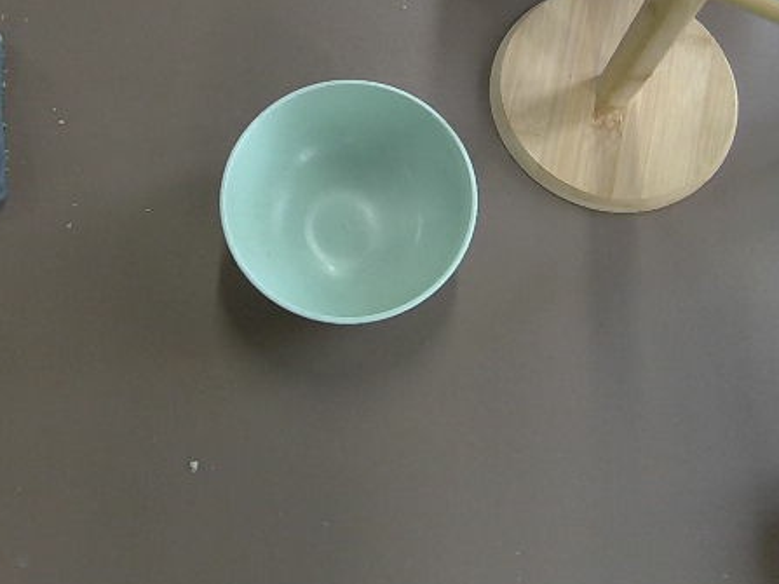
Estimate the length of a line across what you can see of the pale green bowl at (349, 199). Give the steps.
Real size: about 13.3 cm
Opposite edges: (220, 202), (476, 202)
Size in pixels = 476 - 220 = 256 px
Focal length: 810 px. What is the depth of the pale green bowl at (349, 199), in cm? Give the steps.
Distance from the camera = focal length * real size / size in pixels = 810 * 13.3 / 256 = 42.1 cm
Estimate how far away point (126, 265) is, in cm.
46.5
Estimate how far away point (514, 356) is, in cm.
44.7
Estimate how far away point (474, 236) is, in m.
0.47
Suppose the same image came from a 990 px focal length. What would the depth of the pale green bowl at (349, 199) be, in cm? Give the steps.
Distance from the camera = focal length * real size / size in pixels = 990 * 13.3 / 256 = 51.4 cm
